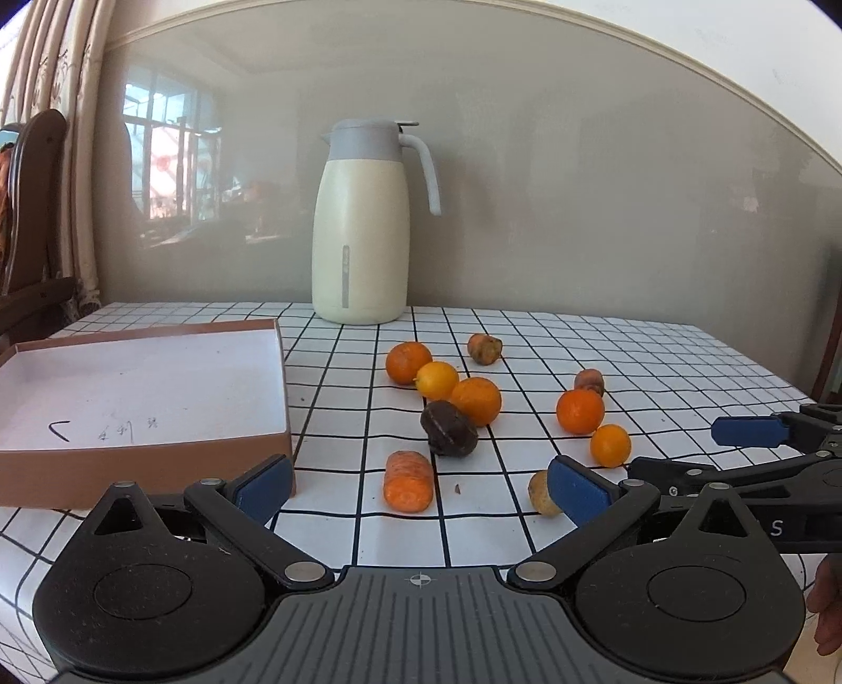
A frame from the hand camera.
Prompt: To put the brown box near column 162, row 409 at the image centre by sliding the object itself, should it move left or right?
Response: right

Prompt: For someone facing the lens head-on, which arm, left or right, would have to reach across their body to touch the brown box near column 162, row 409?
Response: left

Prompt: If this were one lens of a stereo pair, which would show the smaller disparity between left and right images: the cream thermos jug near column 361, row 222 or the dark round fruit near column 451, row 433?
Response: the cream thermos jug

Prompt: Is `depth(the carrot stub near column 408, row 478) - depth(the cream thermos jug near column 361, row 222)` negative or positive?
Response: negative

